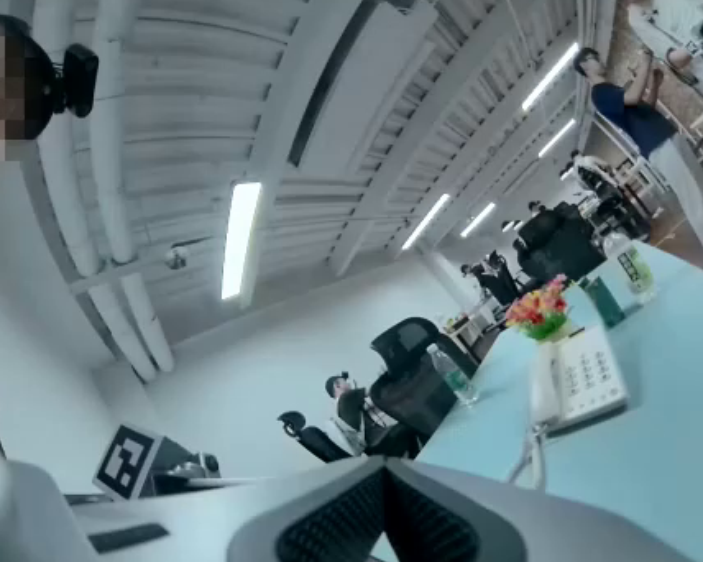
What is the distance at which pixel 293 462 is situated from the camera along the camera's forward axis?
6.959 feet

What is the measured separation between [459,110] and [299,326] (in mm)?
3553

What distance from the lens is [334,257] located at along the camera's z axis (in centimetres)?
393.3

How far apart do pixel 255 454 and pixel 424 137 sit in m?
3.77

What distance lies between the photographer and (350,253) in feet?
12.16

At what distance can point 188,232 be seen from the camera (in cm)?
215.0

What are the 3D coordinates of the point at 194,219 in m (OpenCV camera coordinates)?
(-1.389, -0.579, 2.105)

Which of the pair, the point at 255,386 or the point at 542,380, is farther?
the point at 255,386

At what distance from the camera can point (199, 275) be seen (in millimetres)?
2570

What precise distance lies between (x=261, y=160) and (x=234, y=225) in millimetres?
567

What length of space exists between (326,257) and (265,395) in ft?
7.37

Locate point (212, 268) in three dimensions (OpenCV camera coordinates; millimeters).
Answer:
(-1514, -171, 2637)

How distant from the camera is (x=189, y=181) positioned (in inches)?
73.23

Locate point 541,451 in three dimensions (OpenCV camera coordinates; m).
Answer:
(0.298, 0.261, 0.264)

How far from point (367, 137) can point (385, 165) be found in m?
0.90

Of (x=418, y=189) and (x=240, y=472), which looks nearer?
(x=240, y=472)

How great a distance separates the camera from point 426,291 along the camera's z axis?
4374 mm

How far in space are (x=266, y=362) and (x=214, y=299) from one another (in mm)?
1039

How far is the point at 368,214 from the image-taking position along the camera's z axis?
3314 mm

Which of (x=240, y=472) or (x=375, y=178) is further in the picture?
(x=375, y=178)

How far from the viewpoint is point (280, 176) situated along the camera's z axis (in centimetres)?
198.4

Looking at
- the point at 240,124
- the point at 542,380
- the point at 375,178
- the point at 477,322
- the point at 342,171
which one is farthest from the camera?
the point at 477,322

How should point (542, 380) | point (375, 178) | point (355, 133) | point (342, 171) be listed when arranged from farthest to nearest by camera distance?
point (375, 178)
point (342, 171)
point (355, 133)
point (542, 380)
